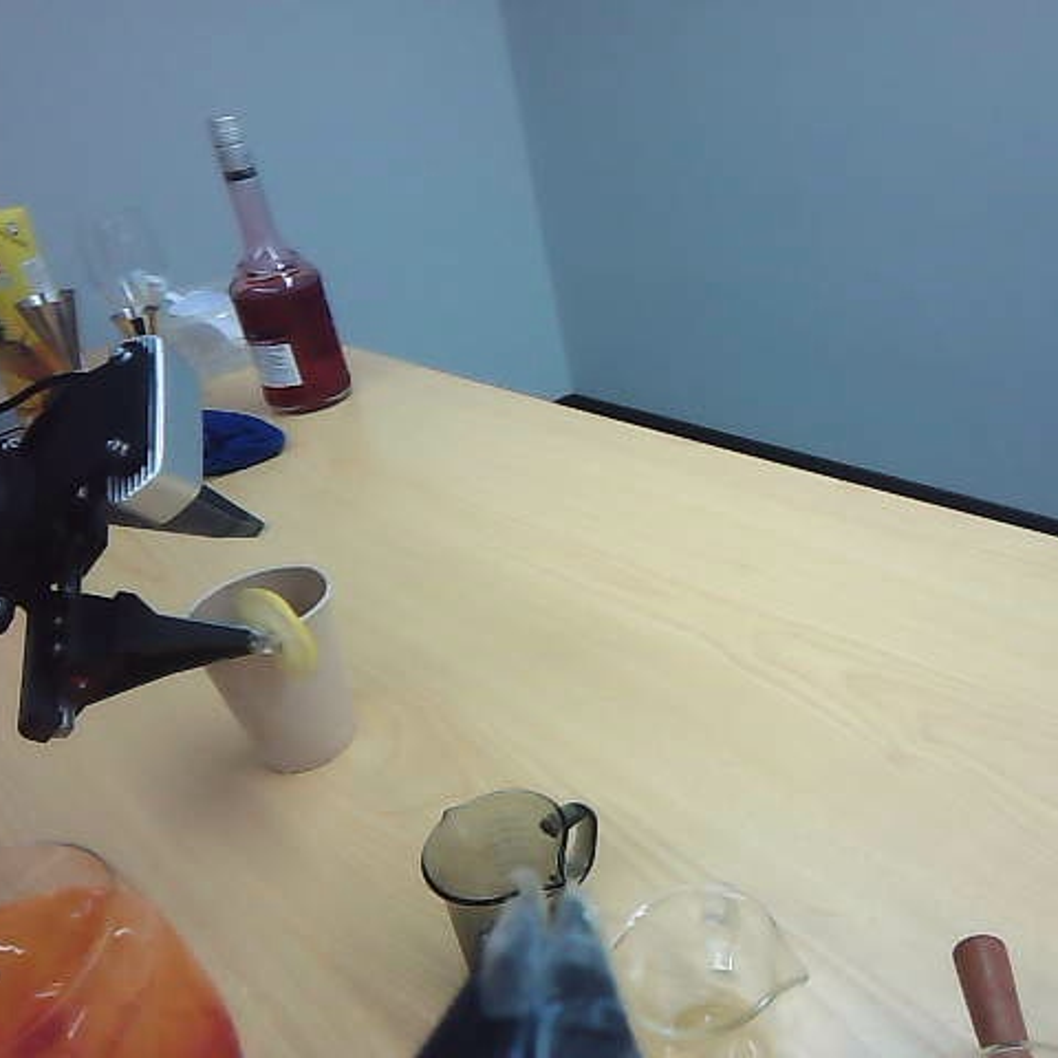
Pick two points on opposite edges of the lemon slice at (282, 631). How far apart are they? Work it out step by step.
True size ≈ 5.4 cm
Opposite edges: (247, 589), (314, 670)
Size in the image = √((314 − 247)² + (670 − 589)²) = 105 px
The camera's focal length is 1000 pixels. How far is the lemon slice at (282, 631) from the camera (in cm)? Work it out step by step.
Depth = focal length × true size ÷ size in the image = 1000 × 5.4 ÷ 105 = 51.4 cm
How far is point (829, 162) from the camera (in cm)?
163.5
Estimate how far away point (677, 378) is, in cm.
217.7
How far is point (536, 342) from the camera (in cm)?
230.9
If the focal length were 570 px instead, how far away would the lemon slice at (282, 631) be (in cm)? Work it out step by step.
Depth = focal length × true size ÷ size in the image = 570 × 5.4 ÷ 105 = 29.3 cm
